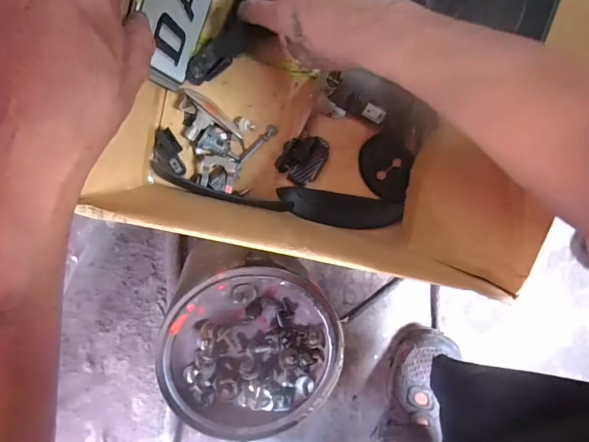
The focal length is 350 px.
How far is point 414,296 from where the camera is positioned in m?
0.53

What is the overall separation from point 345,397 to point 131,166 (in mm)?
470

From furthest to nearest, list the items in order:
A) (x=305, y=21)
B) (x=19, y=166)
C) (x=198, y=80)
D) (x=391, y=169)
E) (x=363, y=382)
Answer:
(x=363, y=382) > (x=391, y=169) > (x=198, y=80) > (x=305, y=21) > (x=19, y=166)

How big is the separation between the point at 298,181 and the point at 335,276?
0.562 ft

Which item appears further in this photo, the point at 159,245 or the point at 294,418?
the point at 159,245

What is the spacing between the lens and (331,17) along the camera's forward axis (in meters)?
0.29

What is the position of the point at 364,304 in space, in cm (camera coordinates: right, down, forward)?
(10.6, 12.7, 53.2)

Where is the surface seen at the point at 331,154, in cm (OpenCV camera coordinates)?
(4.5, -8.2, 42.7)

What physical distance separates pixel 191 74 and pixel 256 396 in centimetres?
34.8

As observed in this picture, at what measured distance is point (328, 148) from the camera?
42.4cm

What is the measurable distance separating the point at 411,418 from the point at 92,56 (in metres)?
0.57

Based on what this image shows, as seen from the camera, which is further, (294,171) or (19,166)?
(294,171)

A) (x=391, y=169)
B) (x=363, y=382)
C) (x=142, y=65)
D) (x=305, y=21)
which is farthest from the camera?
(x=363, y=382)

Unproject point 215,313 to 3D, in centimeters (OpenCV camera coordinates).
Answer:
(-7.0, 8.2, 30.5)

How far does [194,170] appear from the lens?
1.387 ft

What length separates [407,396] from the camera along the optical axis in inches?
20.13

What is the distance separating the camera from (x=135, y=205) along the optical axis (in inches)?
13.69

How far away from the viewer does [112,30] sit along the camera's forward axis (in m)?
0.20

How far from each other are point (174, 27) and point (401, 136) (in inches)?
10.82

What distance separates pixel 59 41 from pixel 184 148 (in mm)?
233

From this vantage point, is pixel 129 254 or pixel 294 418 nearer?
pixel 294 418

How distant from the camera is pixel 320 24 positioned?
29.8 cm

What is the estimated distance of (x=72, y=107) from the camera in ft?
0.61
